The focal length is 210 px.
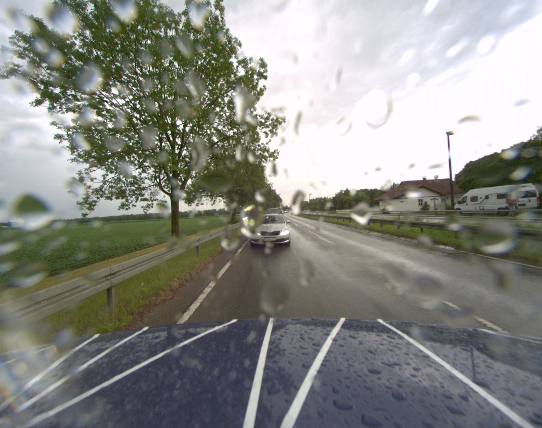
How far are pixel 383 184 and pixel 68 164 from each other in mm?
52122

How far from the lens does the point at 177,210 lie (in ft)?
42.7

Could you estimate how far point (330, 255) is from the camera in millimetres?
7356

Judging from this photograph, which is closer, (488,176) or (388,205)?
(488,176)

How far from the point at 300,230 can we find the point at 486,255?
11.0m

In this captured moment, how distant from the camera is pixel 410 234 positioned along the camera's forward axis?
1089cm

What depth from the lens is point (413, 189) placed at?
34.9 m

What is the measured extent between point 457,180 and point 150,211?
33628 mm

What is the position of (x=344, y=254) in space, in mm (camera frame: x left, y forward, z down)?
(-2672, 7559, 1452)

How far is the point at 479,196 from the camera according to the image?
19.6 metres

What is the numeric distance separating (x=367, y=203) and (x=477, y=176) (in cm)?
2415

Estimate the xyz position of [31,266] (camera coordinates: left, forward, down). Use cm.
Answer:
(1420, 1256, 313)

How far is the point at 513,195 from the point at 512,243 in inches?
634

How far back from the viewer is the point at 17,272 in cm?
1137

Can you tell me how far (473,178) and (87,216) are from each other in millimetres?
34080

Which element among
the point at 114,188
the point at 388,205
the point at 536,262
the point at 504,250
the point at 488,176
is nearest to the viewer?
the point at 536,262

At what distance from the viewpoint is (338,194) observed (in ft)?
237

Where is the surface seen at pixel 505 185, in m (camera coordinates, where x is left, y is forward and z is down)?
(-22.73, 20.11, -2.75)

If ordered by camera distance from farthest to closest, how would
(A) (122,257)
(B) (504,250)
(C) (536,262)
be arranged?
(A) (122,257), (B) (504,250), (C) (536,262)

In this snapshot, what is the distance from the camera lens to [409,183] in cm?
4781

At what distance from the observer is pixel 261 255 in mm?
8176

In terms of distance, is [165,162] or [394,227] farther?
[394,227]

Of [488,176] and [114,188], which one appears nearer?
[114,188]
